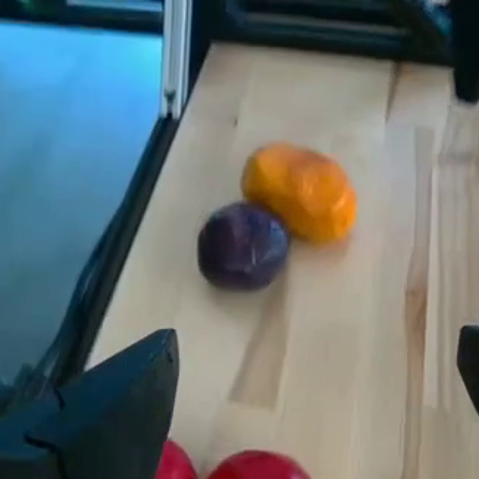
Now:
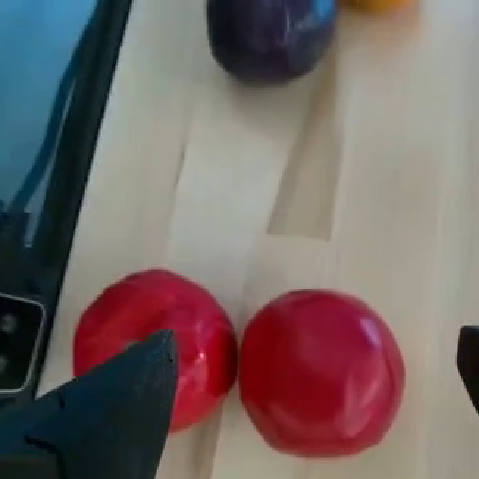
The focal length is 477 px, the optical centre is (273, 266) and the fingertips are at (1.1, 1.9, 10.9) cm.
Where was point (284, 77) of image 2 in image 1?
[248, 289]
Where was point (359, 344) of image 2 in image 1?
out of view
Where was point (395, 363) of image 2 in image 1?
out of view
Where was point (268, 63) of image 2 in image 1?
[237, 279]
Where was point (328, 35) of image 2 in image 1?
[281, 264]
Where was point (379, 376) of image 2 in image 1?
out of view
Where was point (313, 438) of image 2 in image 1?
out of view
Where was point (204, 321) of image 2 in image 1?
[178, 470]
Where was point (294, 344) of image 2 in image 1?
out of view
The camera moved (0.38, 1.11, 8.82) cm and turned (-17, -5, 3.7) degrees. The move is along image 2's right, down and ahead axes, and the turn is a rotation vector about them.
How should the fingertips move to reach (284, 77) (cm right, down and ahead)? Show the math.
Match in image 1: (248, 289)
Lens distortion: small
With the camera's turn undone = (248, 289) rotated by (17, 5, -3.7) degrees = (287, 145)
Shift in y = 145 − 77 = 68 px
Pixels from centre = 145 − 266 = -121 px
Depth = (focal length × move down − pixels from centre × move ahead) / shift = (477 × 1.11 − (-121) × 8.82) / 68 = (529.47 − (-1067.22)) / 68 = 1596.69 / 68 = 23.5 cm
Right of the camera = (x − centre x) × depth / focal length = (284 − 273) × 23.5 / 477 = 0.5 cm
Down from the camera = (y − centre y) × depth / focal length = (77 − 266) × 23.5 / 477 = -9.3 cm
Offset = (right, down, depth) − fingertips = (0.5, -9.3, 23.5) − (1.1, 1.9, 10.9) = (-0.6, -11.2, 12.6) cm
If I closed now, would that point be between the fingertips? no
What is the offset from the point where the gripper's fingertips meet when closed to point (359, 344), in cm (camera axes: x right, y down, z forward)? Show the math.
Match in image 1: out of view, so can't triangulate
Depth ≈ 17.1 cm
Right of the camera = (x − centre x) × depth / focal length = (359 − 273) × 17.1 / 477 = 3.1 cm
Down from the camera = (y − centre y) × depth / focal length = (344 − 266) × 17.1 / 477 = 2.8 cm
Offset = (right, down, depth) − fingertips = (3.1, 2.8, 17.1) − (1.1, 1.9, 10.9) = (2.0, 0.9, 6.2) cm
If I closed now, would that point be between the fingertips? no
